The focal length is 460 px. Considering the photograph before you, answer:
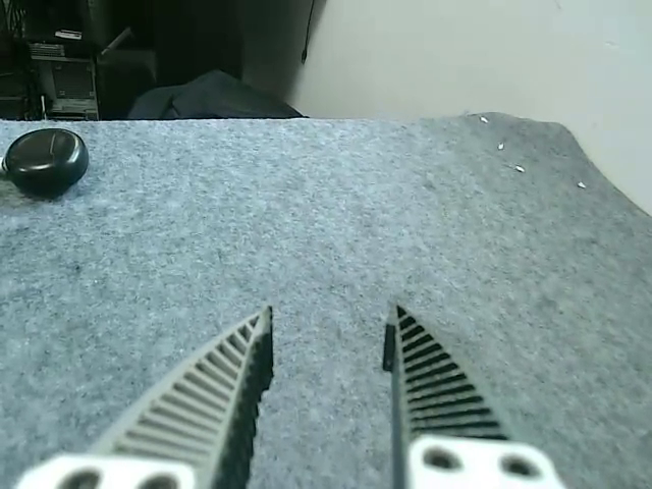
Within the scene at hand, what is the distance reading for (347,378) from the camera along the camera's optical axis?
0.762 feet

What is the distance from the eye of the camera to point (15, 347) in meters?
0.222

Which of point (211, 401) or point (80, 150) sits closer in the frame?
point (211, 401)

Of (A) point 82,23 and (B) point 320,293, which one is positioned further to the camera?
(A) point 82,23

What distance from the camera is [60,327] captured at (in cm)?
23.3

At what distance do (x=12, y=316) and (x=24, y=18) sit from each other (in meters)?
1.142

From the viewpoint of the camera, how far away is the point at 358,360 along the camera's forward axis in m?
0.240

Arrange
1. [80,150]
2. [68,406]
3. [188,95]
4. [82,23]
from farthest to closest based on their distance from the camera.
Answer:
[82,23], [188,95], [80,150], [68,406]

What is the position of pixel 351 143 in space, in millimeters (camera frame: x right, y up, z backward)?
(23, 89, -384)

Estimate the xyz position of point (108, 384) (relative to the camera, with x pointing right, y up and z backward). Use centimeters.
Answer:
(-10.3, -6.4, -21.8)

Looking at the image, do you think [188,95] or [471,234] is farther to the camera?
[188,95]

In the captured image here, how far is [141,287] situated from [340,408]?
0.128 metres

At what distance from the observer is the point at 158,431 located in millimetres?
85

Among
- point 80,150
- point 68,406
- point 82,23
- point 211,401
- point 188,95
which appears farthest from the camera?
point 82,23

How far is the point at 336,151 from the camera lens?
372 mm

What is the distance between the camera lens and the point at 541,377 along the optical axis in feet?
0.817

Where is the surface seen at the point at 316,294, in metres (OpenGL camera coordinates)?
(-0.005, -0.027, -0.269)

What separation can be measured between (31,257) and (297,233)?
0.153 m

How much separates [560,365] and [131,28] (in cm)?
127.4

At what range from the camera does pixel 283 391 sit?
224 millimetres

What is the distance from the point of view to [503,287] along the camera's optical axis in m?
0.286

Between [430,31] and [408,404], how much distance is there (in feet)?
2.605

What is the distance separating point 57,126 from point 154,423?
1.040ft
